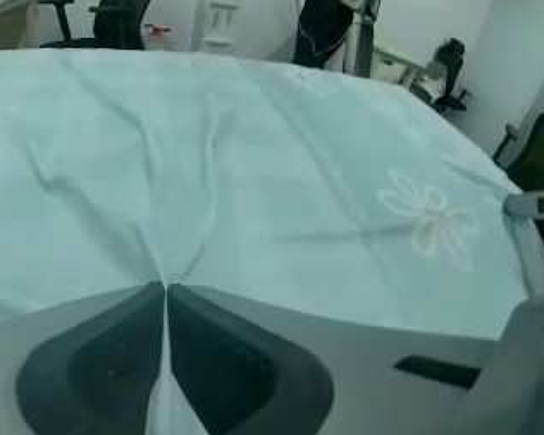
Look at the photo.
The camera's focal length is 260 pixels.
pixel (250, 141) depth (from camera)	11.2 inches
pixel (7, 59) distance from viewpoint	8.6 inches
distance camera to pixel (116, 270)	5.5 inches
Euclidean distance pixel (389, 36) to pixel (116, 270)	143.9 inches
estimated depth of pixel (233, 110)	12.6 inches
Euclidean distance pixel (7, 59) to pixel (190, 152)	15.0 inches
